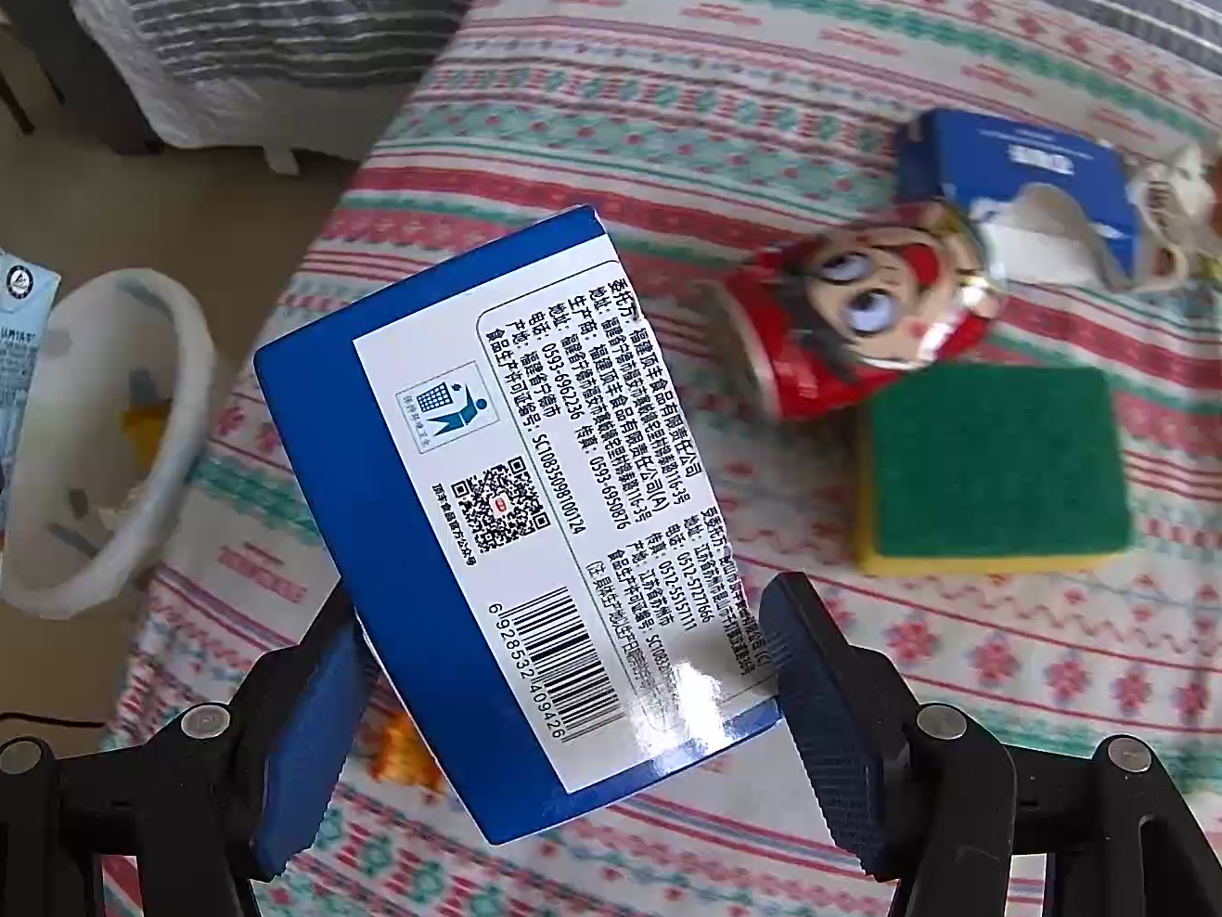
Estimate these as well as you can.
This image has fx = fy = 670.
Is the can @ (814, 323) most distant from the right or left edge of the photo?
[A] right
[B] left

B

If the can @ (814, 323) were shoved to the left across the picture, would it head toward the edge or the middle?
[A] the middle
[B] the edge

A

